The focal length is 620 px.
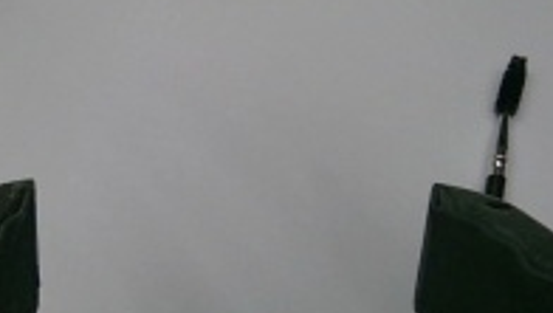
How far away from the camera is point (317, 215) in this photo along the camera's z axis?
201mm

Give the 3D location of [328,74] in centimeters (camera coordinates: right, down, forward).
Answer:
(1.9, -3.1, 24.1)

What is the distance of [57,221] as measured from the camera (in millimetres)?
198

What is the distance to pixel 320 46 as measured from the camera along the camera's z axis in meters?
0.250

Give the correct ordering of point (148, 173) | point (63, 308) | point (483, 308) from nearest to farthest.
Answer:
point (483, 308)
point (63, 308)
point (148, 173)

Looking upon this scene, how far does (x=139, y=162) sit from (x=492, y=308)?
0.490ft

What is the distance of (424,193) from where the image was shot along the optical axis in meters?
0.208

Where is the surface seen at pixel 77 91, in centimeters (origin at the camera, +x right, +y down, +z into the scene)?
(-7.9, -2.6, 23.4)

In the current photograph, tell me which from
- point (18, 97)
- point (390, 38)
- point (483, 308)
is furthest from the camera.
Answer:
point (390, 38)

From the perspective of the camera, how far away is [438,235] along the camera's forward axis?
9.9 cm

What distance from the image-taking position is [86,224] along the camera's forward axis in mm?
197

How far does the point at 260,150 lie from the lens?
0.217 meters

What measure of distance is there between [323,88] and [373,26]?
0.132 feet

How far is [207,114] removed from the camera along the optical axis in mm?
228

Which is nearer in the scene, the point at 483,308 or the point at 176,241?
the point at 483,308

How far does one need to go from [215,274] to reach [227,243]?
0.011 metres

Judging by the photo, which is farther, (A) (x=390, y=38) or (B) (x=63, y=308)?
(A) (x=390, y=38)

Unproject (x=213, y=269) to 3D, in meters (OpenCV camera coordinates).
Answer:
(-0.020, 0.035, 0.188)

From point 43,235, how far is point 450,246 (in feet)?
0.467

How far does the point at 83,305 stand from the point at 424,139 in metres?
0.127

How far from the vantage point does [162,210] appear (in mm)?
201

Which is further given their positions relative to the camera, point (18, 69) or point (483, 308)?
point (18, 69)

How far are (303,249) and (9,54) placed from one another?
0.493ft
